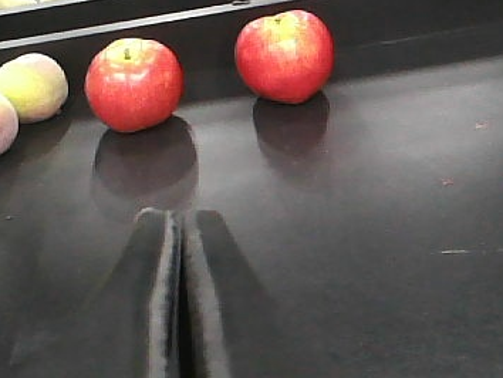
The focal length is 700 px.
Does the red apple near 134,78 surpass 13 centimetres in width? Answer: no
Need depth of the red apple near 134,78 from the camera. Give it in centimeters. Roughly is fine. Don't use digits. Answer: sixty-eight centimetres
